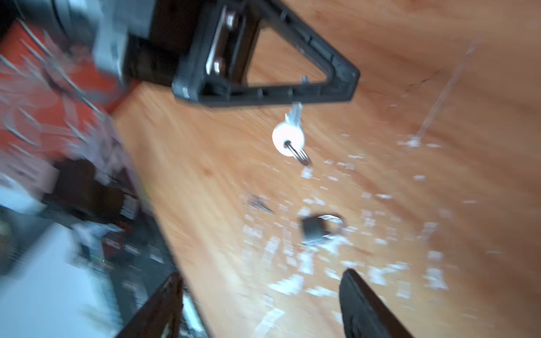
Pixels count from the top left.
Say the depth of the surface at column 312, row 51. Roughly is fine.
114 mm

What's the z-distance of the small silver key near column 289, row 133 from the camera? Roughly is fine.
131 mm

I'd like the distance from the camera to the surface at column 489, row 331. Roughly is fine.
237 mm

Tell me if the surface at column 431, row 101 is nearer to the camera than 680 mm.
yes

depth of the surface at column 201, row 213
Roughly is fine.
397 mm

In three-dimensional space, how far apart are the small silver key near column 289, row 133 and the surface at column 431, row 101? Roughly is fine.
286 mm

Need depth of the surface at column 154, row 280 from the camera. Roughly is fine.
387 mm

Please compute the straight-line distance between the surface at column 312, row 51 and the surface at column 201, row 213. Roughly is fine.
336 mm

